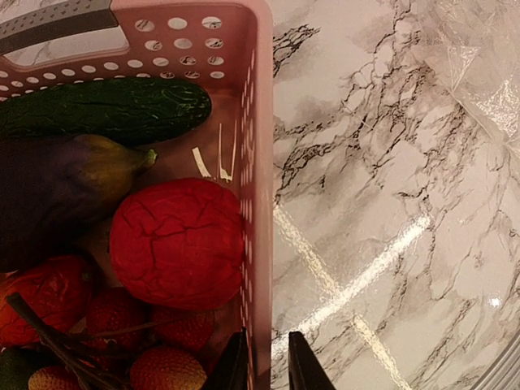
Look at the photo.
Query: If the camera's axes are x right, y down, z forward, what are the coordinates of the red knobbly ball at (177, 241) relative to the camera, in cm?
Result: -3.4, 1.6, 10.2
Query: What move, in cm along the camera axes (x right, y down, z forward), would bring the gripper's fingertips exactly to the food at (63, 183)?
Result: -8.9, -6.1, 0.5
